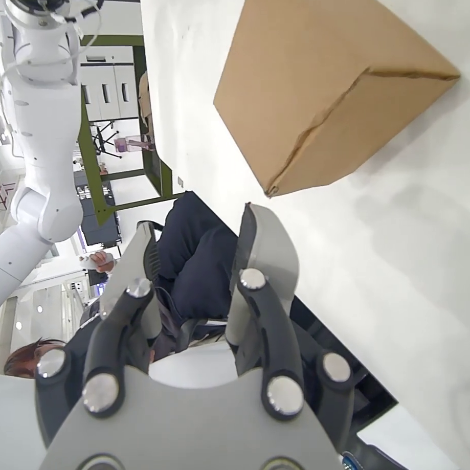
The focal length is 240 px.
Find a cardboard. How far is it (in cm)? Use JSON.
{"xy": [325, 74], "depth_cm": 9.3}
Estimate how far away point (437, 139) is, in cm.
12.3
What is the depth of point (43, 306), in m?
5.982
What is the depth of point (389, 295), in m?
0.171
